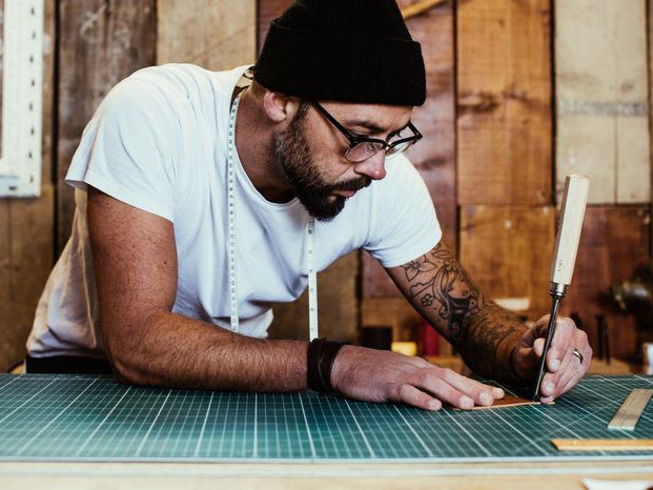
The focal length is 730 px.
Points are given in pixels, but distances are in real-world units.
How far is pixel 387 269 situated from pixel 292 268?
0.33 m

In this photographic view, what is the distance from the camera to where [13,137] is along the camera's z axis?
117 inches

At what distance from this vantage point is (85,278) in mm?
2090

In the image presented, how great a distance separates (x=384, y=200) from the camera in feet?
6.91

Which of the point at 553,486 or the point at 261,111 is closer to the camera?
the point at 553,486

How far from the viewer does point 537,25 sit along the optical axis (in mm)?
3140

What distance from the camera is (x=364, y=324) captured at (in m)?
3.15

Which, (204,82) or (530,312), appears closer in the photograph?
(204,82)

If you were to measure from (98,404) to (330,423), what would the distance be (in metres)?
0.47

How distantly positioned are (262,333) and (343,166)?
77cm

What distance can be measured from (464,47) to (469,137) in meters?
0.38

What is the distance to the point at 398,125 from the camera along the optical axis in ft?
5.75

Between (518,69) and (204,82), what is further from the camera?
(518,69)

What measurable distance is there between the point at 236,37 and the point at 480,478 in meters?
2.41

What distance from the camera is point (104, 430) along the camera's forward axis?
1.23 meters

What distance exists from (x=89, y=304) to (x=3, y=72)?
1.38 meters

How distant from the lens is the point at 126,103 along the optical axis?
68.0 inches

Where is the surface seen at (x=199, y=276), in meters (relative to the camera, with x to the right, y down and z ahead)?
(-0.34, 0.08, 1.95)

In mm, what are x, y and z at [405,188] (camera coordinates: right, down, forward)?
(231, -165, 2135)

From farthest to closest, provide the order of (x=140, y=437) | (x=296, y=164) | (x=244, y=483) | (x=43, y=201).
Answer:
(x=43, y=201)
(x=296, y=164)
(x=140, y=437)
(x=244, y=483)

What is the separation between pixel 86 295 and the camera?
2.10 meters

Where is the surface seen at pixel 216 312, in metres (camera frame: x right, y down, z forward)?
(-0.30, 0.19, 2.02)

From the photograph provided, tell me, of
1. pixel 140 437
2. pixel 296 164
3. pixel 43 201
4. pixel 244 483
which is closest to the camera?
pixel 244 483
